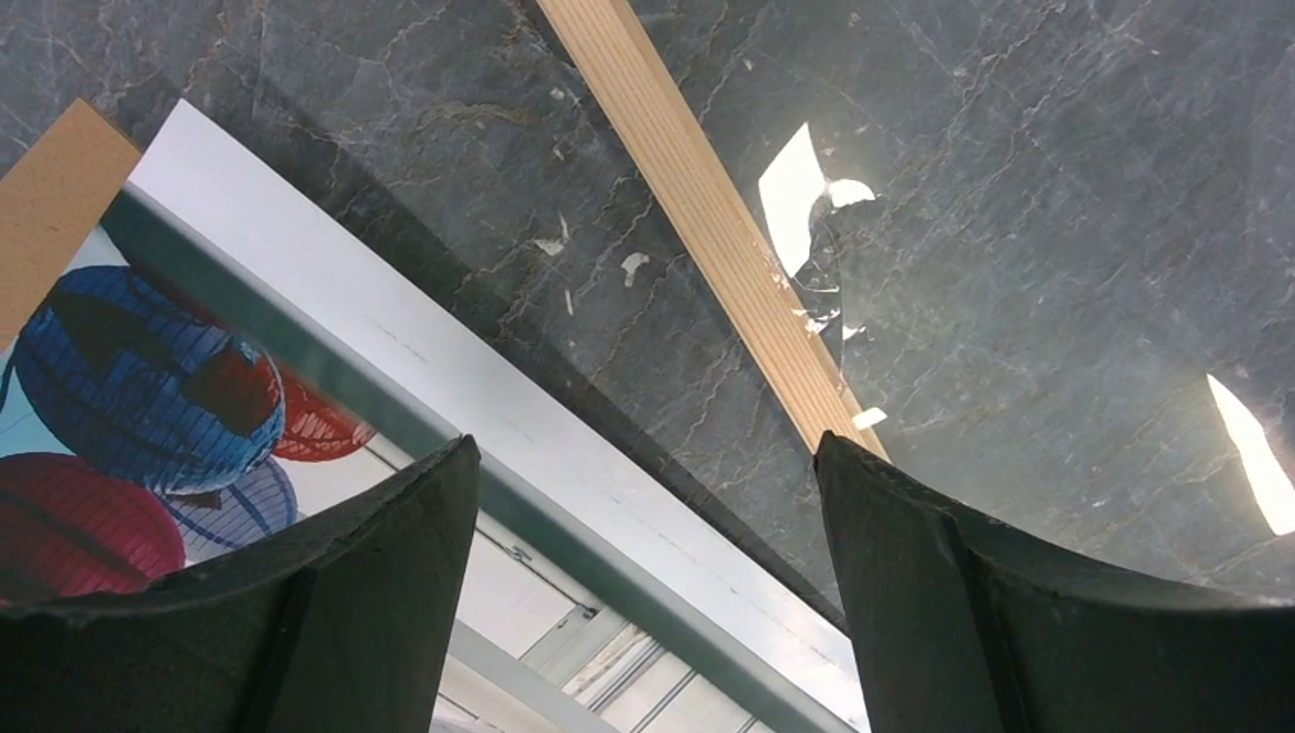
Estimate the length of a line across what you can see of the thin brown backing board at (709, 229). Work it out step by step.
Real size: about 2.0 cm
Edges: (686, 244), (746, 207)
Apparent size = sqrt((746 - 686)^2 + (244 - 207)^2) = 70 px
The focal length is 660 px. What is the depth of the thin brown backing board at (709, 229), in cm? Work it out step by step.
Distance from the camera = focal length * real size / apparent size = 660 * 2.0 / 70 = 18.9 cm
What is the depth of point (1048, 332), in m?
0.21
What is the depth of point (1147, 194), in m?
0.19
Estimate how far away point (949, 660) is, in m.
0.08
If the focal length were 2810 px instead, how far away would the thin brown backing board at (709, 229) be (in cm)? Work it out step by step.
Distance from the camera = focal length * real size / apparent size = 2810 * 2.0 / 70 = 80.3 cm
